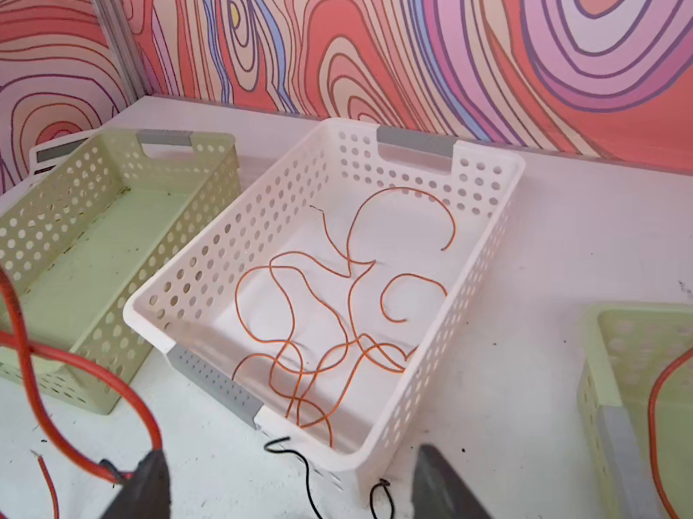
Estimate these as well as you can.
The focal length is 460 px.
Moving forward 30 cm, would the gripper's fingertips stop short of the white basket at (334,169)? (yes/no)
yes
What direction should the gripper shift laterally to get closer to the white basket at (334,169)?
right
